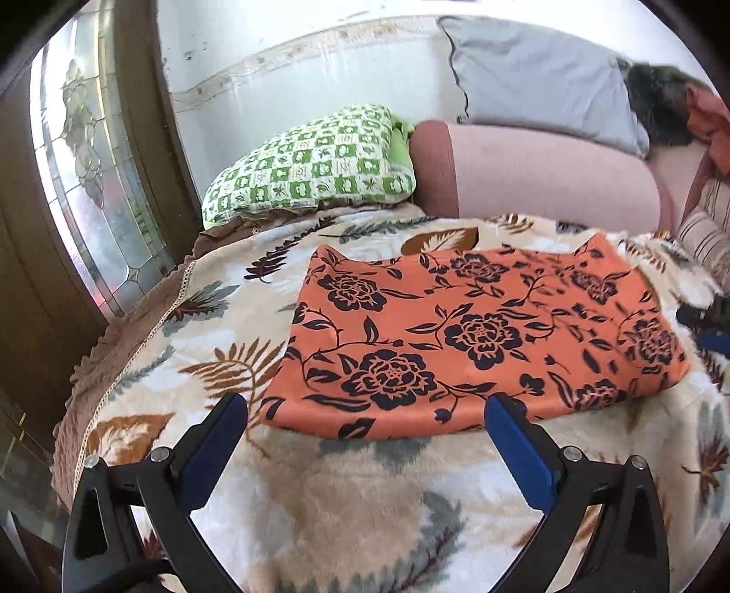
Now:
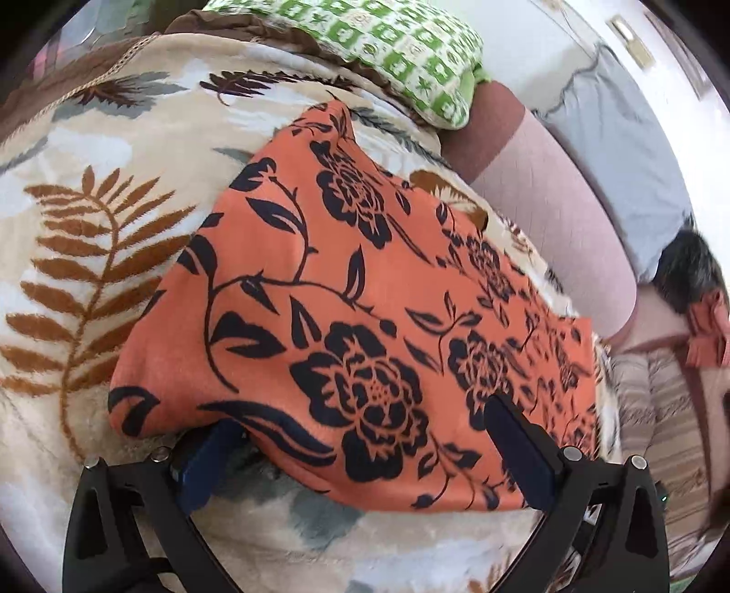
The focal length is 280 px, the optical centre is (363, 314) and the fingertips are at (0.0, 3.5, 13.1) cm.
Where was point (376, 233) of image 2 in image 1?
[375, 304]
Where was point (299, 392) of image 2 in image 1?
[343, 392]
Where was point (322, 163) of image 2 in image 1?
[328, 289]
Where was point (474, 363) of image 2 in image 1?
[470, 332]
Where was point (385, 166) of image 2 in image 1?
[378, 258]
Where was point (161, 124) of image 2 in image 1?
[239, 313]
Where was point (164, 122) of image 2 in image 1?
[240, 311]
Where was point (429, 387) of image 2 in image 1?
[431, 358]
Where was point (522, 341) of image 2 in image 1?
[523, 297]
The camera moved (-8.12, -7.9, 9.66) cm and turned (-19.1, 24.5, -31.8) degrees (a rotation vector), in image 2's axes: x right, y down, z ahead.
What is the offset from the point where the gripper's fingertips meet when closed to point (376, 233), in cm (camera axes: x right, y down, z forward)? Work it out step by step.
Same point in image 1: (375, 304)
Lens distortion: small
With the camera's turn undone = (375, 304) rotated by (19.1, -24.5, 31.8) degrees = (285, 178)
Parallax in x = 285 − 376 = -91 px
Pixels from centre = 285 − 363 = -78 px
Depth = (focal length × move right − pixels from centre × move ahead) / parallax = (280 × (-8.12) − (-78) × 9.66) / (-91) = (-2273.6 − (-753.48)) / (-91) = -1520.12 / (-91) = 16.7 cm
Right of the camera = (x − centre x) × depth / focal length = (376 − 363) × 16.7 / 280 = 0.8 cm
Down from the camera = (y − centre y) × depth / focal length = (233 − 314) × 16.7 / 280 = -4.8 cm
From the fingertips = (right, down, depth) − fingertips = (0.8, -4.8, 16.7) − (0.0, 3.5, 13.1) = (0.8, -8.3, 3.6) cm
Would the fingertips close on that exact spot? no
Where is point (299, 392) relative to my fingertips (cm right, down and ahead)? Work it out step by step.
Same point in image 1: (343, 392)
Lens distortion: small
With the camera's turn undone = (343, 392) rotated by (19.1, -24.5, 31.8) degrees = (200, 243)
Parallax in y = 243 − 392 = -149 px
Pixels from centre = 243 − 314 = -71 px
Depth = (focal length × move down − pixels from centre × move ahead) / parallax = (280 × (-7.9) − (-71) × 9.66) / (-149) = (-2212 − (-685.86)) / (-149) = -1526.14 / (-149) = 10.2 cm
Right of the camera ≈ -2.5 cm
Down from the camera ≈ 3.0 cm
From the fingertips = (right, down, depth) − fingertips = (-2.5, 3.0, 10.2) − (0.0, 3.5, 13.1) = (-2.5, -0.5, -2.9) cm
Would the fingertips close on that exact spot? maybe
